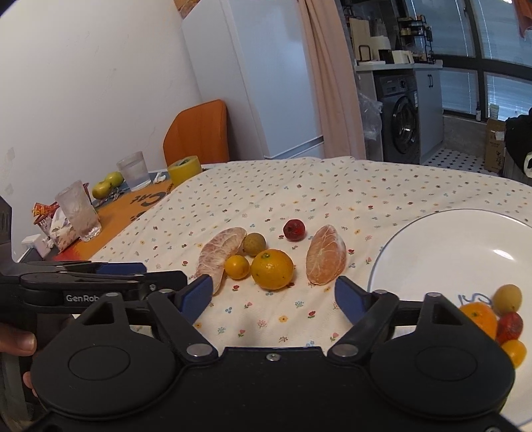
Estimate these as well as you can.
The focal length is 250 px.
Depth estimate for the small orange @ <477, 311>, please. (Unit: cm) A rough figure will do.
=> It's about 11 cm away.
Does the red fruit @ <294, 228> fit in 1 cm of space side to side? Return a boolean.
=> False
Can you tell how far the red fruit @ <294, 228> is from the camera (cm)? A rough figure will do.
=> Roughly 28 cm.
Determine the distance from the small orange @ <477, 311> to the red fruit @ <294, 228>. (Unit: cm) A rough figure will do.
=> Around 20 cm, point to point.
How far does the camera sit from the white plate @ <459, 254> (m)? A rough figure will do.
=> It's 0.18 m away.
